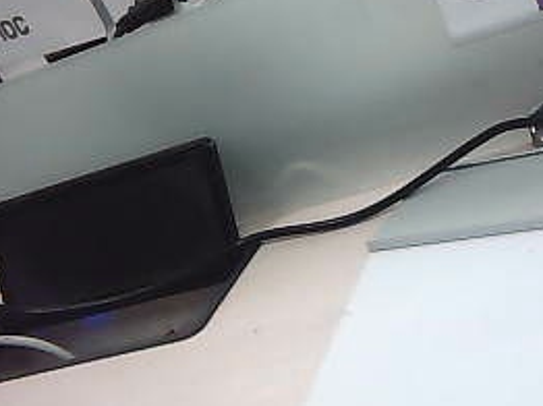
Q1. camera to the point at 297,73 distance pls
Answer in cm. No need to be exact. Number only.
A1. 65

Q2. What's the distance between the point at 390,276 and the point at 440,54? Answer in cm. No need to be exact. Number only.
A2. 16

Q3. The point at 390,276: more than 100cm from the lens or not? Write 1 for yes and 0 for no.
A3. 0

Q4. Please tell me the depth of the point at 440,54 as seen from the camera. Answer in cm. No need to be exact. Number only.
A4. 60

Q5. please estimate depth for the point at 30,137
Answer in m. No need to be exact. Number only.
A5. 0.76

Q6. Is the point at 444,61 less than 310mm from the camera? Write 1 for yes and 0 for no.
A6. 0

